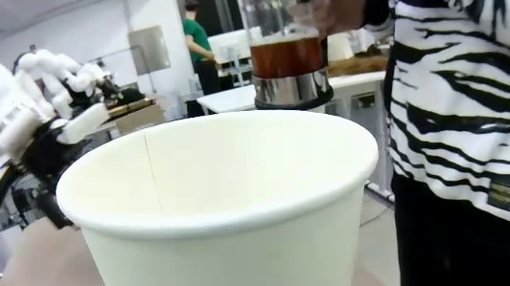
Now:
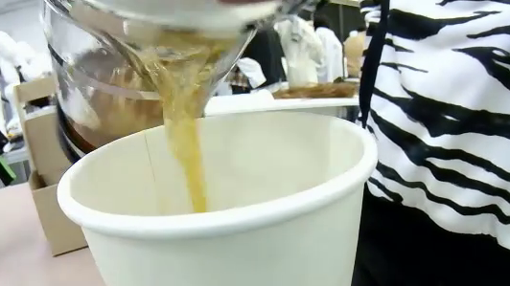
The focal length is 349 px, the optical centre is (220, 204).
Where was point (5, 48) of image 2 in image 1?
[48, 64]
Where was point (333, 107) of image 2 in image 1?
[371, 82]
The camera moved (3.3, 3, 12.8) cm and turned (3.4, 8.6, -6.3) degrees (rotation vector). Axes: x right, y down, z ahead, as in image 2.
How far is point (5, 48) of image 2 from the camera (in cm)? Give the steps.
Match in image 1: (48, 64)
Lens distortion: too large to triangulate
Estimated depth ≈ 166.8 cm
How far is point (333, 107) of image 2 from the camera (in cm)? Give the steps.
Match in image 1: (371, 82)
Lens distortion: too large to triangulate
Estimated depth ≈ 159.7 cm
